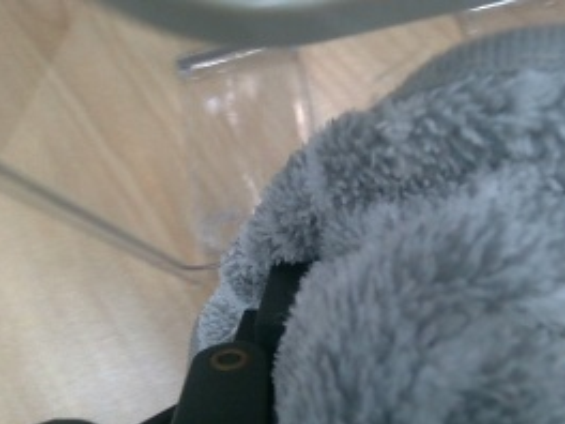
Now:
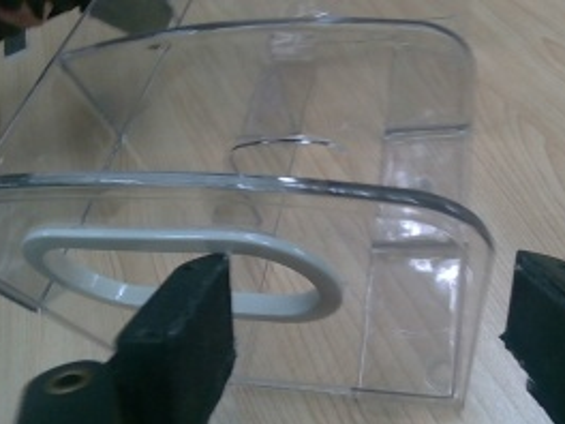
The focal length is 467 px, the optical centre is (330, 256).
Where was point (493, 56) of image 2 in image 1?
out of view
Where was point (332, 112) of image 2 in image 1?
out of view
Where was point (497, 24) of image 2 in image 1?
out of view
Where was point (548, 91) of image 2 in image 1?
out of view
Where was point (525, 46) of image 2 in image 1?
out of view
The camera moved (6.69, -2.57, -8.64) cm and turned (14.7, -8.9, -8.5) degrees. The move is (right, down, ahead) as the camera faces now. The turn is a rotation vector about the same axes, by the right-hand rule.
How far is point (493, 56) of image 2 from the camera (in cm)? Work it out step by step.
Same point in image 1: out of view, so can't triangulate
Depth by eye ~ 29.9 cm
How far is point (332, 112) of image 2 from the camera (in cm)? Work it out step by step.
Same point in image 1: out of view, so can't triangulate
Depth by eye ~ 30.2 cm
